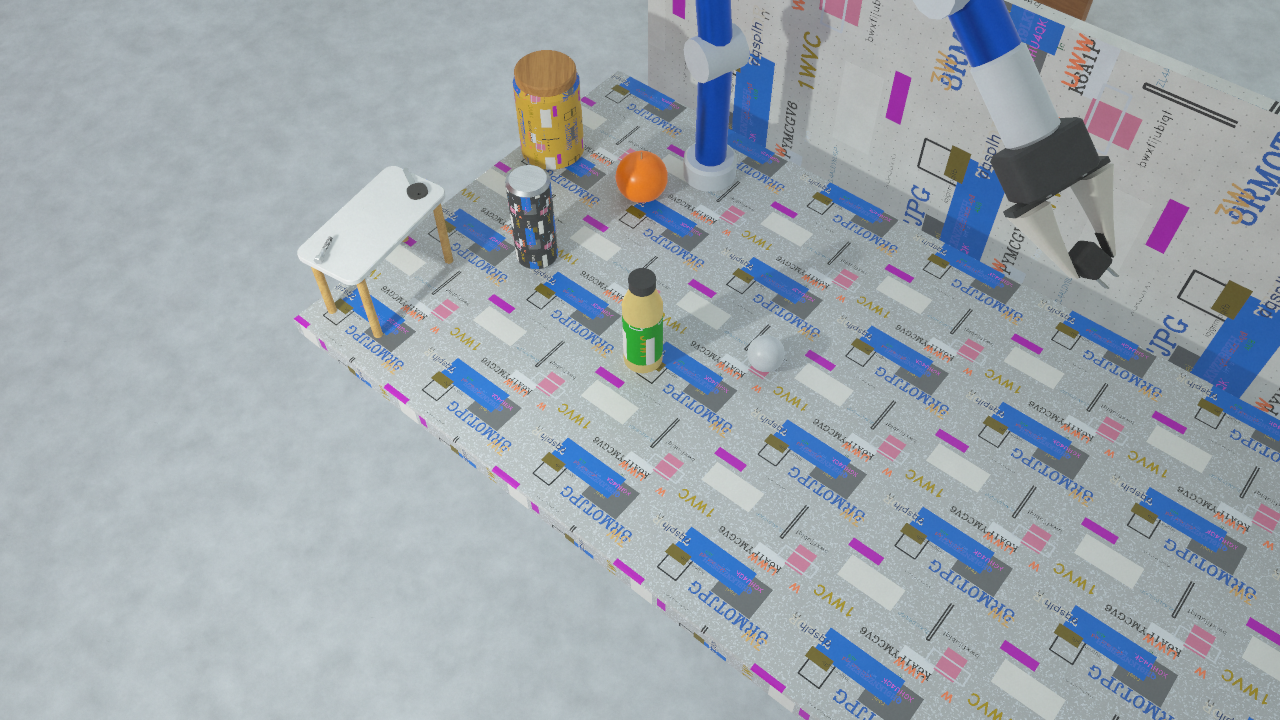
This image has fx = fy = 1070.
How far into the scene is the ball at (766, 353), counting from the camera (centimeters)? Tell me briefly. I'd say 121 centimetres.
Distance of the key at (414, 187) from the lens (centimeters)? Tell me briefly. Looks like 126 centimetres.
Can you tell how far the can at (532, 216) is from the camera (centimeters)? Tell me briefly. The can at (532, 216) sits about 126 centimetres away.
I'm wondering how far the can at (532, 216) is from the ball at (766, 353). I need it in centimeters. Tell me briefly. Somewhere around 32 centimetres.
